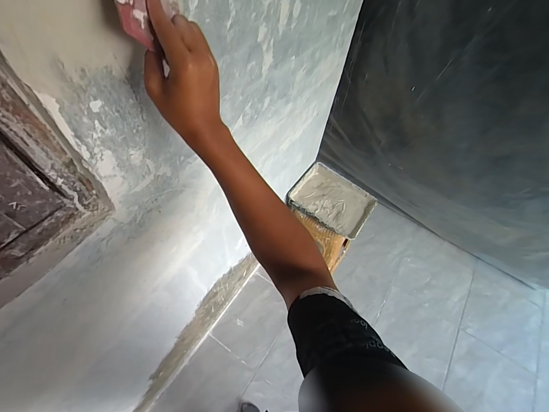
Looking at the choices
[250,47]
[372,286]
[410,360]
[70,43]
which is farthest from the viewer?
[372,286]

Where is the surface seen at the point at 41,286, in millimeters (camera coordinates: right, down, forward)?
(-317, 109, 372)

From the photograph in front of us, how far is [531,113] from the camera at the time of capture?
862 mm

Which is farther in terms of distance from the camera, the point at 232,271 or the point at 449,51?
the point at 232,271

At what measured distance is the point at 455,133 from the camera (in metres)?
1.071

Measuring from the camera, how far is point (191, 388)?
1.230 m

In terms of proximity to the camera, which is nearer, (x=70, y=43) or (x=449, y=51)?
(x=70, y=43)

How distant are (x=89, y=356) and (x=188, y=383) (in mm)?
831

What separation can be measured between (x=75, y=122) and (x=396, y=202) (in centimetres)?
165.6

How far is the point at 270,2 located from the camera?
0.477 metres

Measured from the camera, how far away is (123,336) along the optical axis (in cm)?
64.3

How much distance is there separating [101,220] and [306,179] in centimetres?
102.8

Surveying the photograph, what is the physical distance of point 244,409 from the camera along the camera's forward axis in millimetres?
1196

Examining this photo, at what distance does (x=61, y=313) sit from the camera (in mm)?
433

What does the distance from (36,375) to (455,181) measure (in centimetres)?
155.0

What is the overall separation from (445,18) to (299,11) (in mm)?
516

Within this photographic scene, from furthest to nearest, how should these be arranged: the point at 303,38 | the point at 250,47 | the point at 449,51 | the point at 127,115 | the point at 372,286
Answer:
the point at 372,286
the point at 449,51
the point at 303,38
the point at 250,47
the point at 127,115

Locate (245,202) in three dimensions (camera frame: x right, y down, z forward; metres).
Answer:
(-0.038, -0.005, 0.350)

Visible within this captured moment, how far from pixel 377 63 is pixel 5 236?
1.153m

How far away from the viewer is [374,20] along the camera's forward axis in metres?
0.919

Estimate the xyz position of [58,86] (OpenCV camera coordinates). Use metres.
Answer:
(-0.215, -0.119, 0.272)

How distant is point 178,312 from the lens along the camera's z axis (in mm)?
884

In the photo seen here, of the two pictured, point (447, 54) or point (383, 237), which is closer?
point (447, 54)
